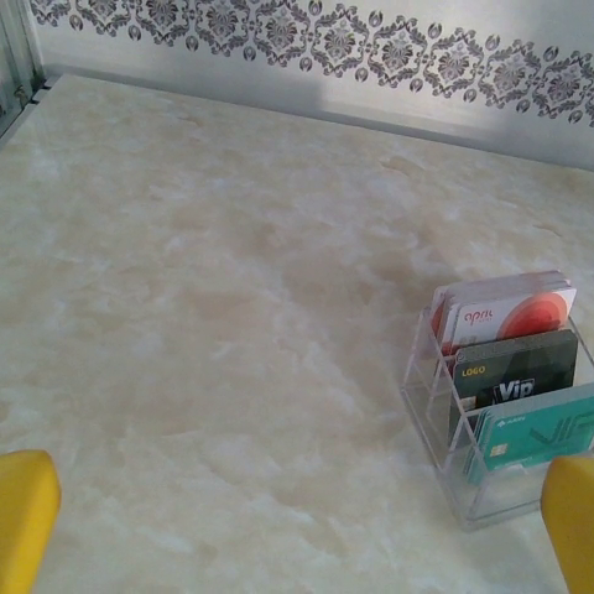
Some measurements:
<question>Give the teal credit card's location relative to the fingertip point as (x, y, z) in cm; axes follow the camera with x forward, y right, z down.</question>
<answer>(18.2, 12.4, 4.1)</answer>
